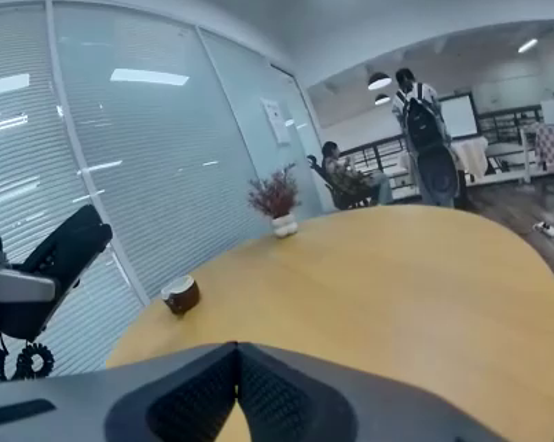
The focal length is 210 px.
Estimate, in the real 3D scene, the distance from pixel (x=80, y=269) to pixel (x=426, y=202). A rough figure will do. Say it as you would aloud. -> two hundred twenty-six centimetres
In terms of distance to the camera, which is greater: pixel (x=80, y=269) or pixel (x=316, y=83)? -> pixel (x=316, y=83)
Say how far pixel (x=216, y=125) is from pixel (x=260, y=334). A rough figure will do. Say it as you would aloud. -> one hundred twenty-nine centimetres
